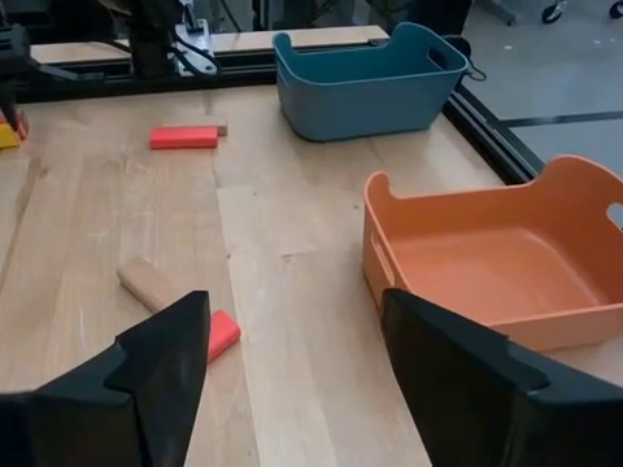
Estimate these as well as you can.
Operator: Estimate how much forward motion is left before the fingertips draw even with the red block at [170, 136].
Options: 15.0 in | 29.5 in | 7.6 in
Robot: 15.0 in
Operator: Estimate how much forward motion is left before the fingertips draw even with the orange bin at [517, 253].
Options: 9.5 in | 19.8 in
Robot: 9.5 in
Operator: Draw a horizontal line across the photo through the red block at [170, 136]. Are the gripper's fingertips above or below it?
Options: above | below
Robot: below
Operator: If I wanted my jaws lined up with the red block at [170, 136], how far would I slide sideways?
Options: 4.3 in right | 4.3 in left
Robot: 4.3 in left
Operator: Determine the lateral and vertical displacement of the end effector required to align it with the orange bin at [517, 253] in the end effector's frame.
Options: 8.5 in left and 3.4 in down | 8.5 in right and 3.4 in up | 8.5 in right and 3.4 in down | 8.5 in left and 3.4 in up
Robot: 8.5 in right and 3.4 in down
